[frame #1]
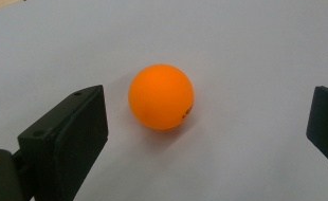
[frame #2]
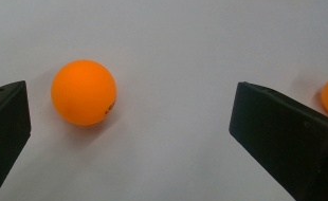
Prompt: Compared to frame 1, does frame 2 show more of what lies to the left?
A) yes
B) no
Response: B

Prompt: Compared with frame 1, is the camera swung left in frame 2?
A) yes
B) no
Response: B

